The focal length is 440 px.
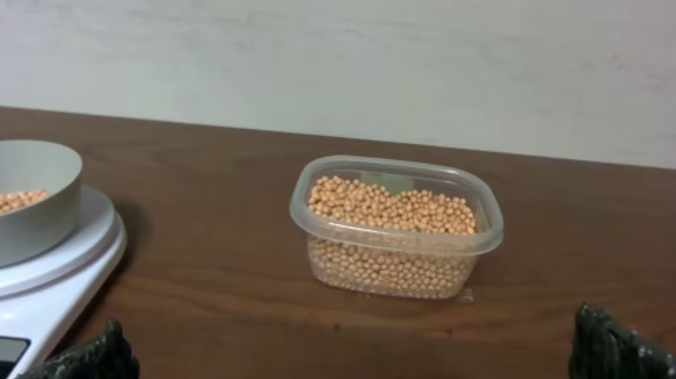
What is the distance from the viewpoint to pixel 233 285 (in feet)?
1.140

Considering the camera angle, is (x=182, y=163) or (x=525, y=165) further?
(x=525, y=165)

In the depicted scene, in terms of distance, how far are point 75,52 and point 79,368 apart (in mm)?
622

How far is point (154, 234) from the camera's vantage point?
15.61 inches

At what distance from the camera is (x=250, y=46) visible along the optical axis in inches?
22.42

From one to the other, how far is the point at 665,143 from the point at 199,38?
642 millimetres

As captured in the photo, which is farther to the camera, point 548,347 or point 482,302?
point 482,302

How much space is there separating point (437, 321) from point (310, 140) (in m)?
0.341

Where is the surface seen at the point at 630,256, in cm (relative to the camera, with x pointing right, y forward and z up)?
(28.6, 42.3, -6.5)

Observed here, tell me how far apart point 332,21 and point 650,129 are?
0.451 metres

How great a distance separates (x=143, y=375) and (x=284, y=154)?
336mm

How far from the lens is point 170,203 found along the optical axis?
443 millimetres

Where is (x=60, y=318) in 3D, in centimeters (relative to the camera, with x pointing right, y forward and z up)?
(-17.7, 27.8, -8.2)

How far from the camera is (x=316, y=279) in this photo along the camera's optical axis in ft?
1.183

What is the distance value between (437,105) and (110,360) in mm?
556

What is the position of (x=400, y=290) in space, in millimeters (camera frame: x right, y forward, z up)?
(48, 337, -78)

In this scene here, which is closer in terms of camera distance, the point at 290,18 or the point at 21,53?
the point at 290,18

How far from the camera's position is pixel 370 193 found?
38.5 cm

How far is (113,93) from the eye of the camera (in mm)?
607

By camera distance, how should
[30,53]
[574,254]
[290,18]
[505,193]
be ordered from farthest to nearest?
[30,53] > [290,18] > [505,193] > [574,254]

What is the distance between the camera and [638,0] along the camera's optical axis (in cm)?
52.0

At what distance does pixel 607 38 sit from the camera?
542 mm

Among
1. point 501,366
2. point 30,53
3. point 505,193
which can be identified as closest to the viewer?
point 501,366
